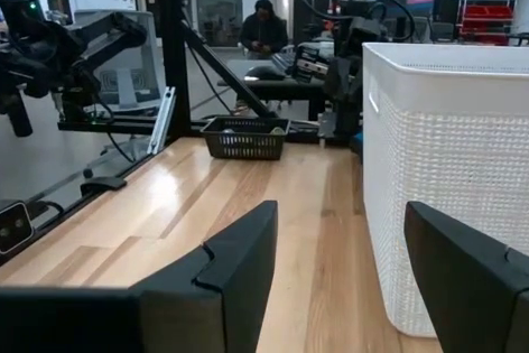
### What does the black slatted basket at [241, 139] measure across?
Approx. 14.3cm

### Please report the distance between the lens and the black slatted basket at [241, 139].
Approx. 65.2cm

